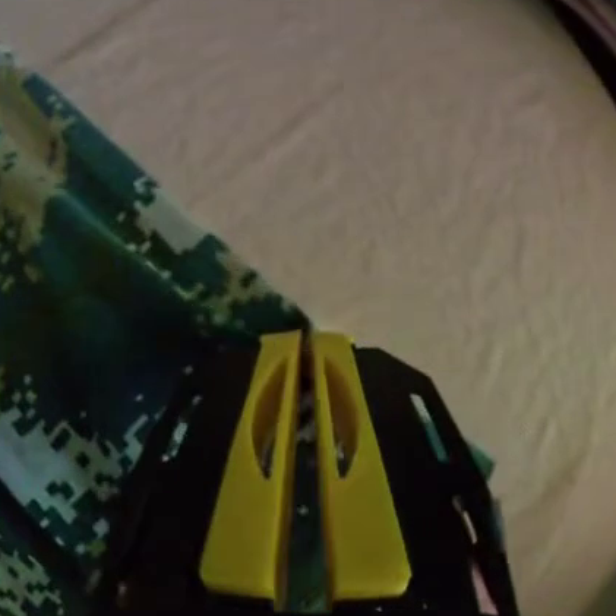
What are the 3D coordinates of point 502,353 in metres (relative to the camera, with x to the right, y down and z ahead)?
(0.113, 0.025, 0.221)

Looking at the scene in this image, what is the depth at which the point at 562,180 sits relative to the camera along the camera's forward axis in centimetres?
24.0

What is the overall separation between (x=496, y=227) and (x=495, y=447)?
5.10 inches

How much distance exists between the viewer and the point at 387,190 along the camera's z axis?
22.9cm

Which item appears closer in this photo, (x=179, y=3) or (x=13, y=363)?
(x=13, y=363)

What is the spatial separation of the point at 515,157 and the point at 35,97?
1.019 ft

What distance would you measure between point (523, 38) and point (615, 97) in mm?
89

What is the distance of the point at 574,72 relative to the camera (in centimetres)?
25.6

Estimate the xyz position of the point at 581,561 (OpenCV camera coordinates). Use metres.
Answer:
(0.189, 0.168, 0.208)

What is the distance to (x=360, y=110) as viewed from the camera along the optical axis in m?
0.235

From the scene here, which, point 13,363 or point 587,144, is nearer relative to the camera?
point 13,363

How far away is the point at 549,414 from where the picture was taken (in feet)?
0.716

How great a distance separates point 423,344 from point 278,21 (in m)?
0.230

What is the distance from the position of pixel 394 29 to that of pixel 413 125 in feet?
0.265

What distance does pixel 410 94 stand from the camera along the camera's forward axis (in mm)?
239

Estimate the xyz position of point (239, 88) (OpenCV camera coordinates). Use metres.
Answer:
(-0.042, -0.135, 0.231)

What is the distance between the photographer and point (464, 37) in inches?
9.85

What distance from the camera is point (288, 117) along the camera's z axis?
23.1cm

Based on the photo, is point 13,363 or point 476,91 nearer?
point 13,363

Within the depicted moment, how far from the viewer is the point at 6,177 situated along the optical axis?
0.675ft
